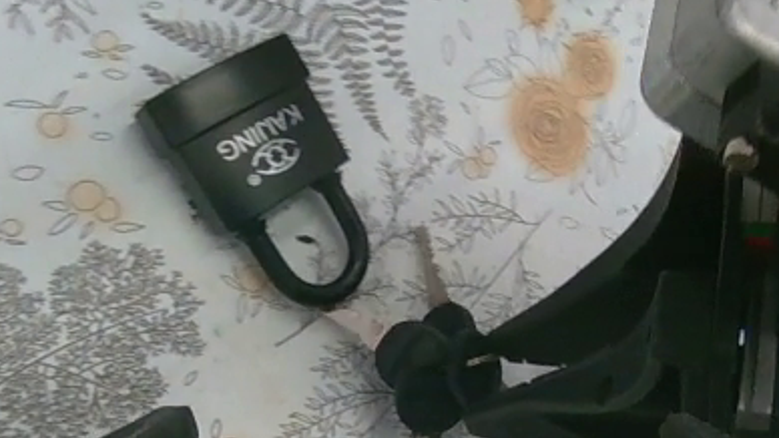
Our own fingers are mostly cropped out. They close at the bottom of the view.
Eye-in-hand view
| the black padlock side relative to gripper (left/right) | left |
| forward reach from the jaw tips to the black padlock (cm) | 12.7 |
